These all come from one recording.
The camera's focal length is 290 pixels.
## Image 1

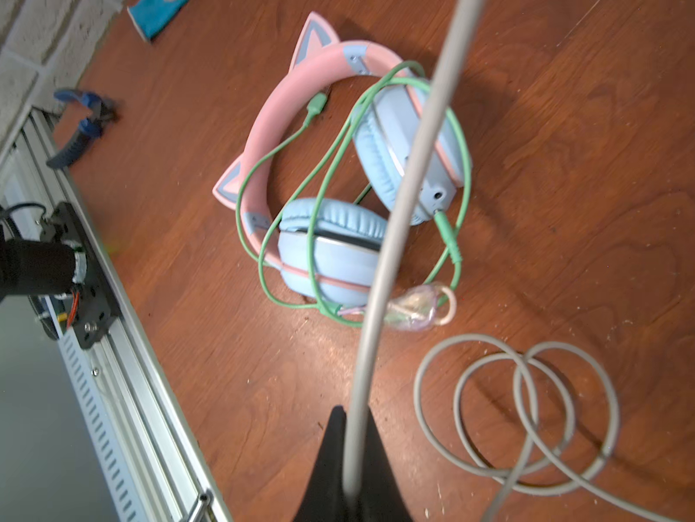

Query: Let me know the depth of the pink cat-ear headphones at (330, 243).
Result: Around 166 millimeters.
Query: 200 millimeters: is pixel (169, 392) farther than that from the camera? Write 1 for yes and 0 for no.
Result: 1
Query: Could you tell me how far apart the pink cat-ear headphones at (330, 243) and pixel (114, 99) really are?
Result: Around 445 millimeters.
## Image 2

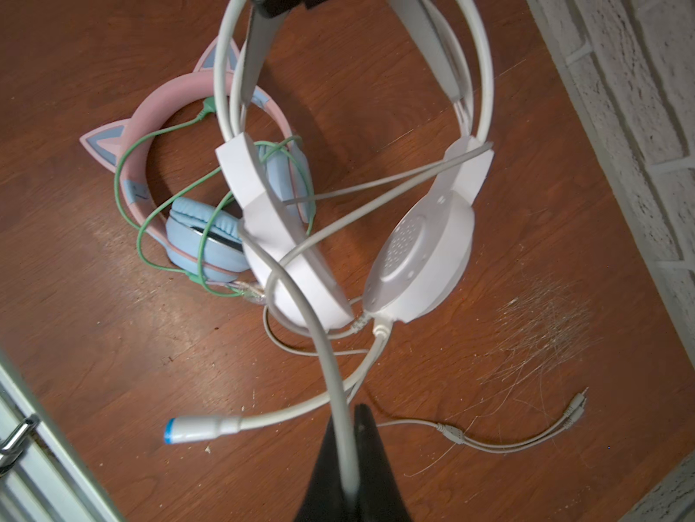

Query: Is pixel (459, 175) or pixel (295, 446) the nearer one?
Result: Pixel (459, 175).
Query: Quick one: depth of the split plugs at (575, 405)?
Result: Around 400 millimeters.
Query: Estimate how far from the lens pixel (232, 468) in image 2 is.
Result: Around 338 millimeters.
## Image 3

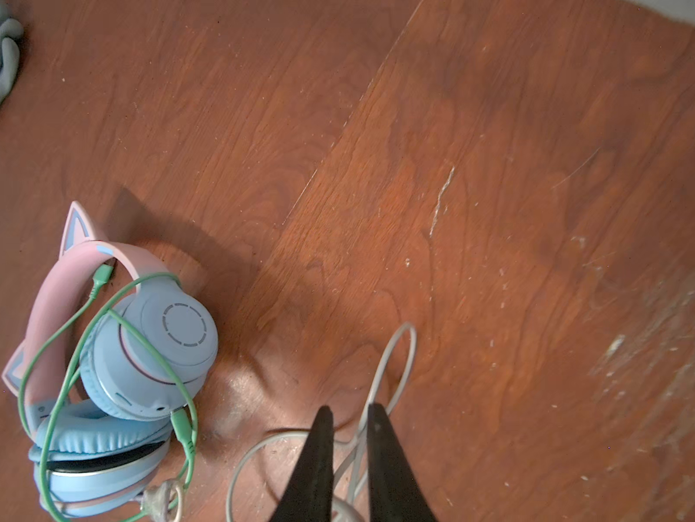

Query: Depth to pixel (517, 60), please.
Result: Around 217 millimeters.
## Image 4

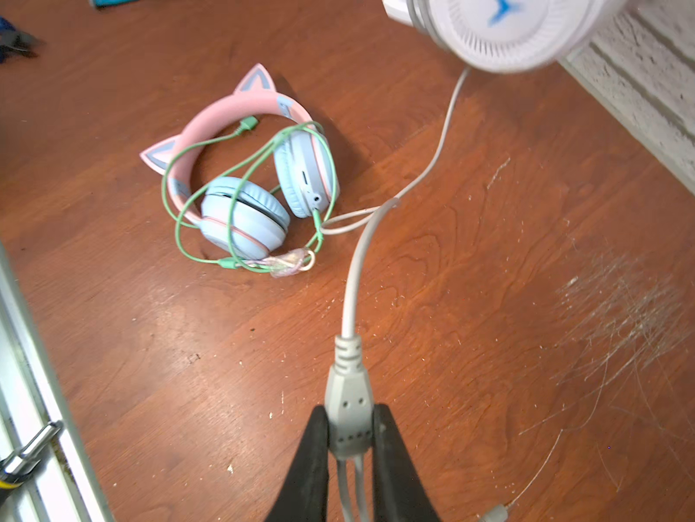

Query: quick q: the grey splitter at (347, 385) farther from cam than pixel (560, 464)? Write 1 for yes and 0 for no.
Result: 0
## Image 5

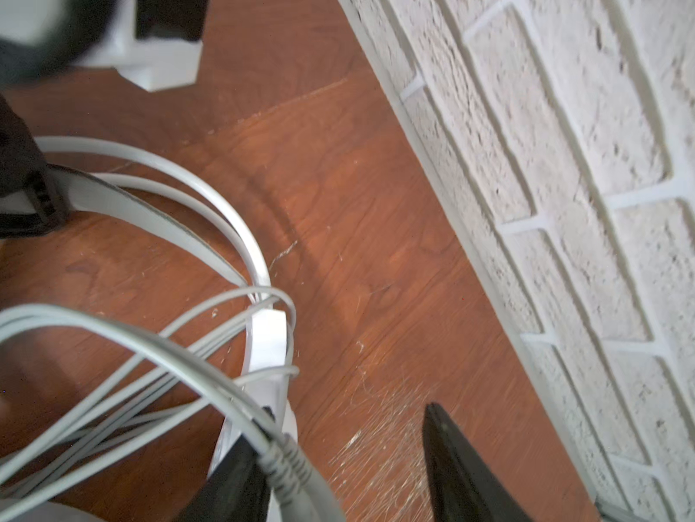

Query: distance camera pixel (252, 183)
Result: Around 222 millimeters.
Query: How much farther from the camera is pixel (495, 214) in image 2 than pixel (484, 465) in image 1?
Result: 177 millimeters.
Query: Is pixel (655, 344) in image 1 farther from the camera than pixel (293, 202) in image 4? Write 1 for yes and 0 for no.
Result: 0
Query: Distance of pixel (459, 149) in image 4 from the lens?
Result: Around 366 millimeters.
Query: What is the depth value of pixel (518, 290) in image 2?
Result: Around 383 millimeters.
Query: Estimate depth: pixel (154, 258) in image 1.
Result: Around 343 millimeters.
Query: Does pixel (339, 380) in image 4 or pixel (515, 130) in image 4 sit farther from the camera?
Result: Pixel (515, 130) in image 4.
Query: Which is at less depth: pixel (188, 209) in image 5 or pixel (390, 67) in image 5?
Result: Pixel (188, 209) in image 5.
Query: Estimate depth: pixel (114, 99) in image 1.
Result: Around 407 millimeters.
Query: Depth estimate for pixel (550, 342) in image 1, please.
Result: Around 187 millimeters.
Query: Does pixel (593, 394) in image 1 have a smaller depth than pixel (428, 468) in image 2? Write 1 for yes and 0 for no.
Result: 1
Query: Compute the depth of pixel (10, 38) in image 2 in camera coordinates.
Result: Around 287 millimeters.
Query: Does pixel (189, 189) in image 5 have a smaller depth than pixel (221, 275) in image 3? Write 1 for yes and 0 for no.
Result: 1
